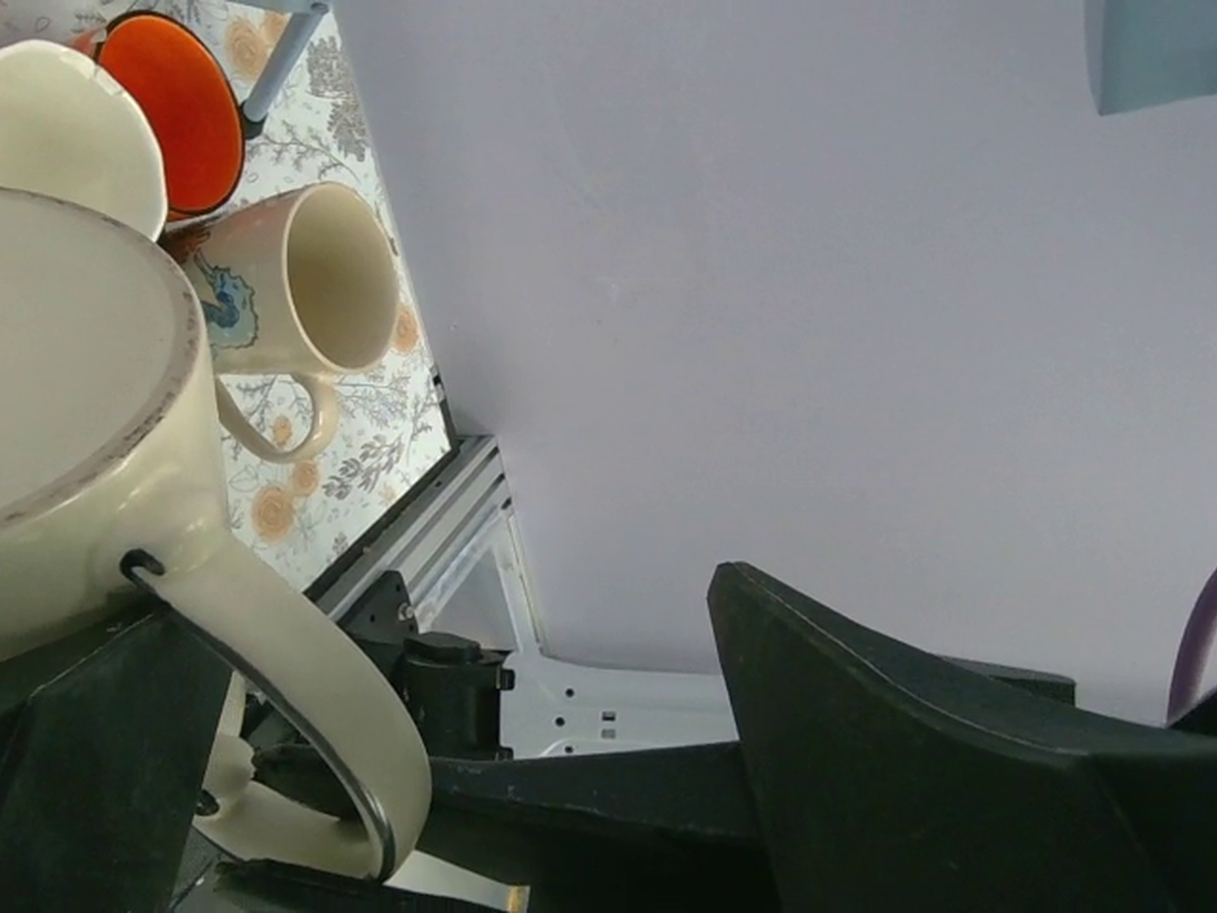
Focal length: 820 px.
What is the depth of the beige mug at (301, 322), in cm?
39.1
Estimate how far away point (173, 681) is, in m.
0.116
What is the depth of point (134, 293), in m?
0.125
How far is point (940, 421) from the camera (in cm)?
64.6
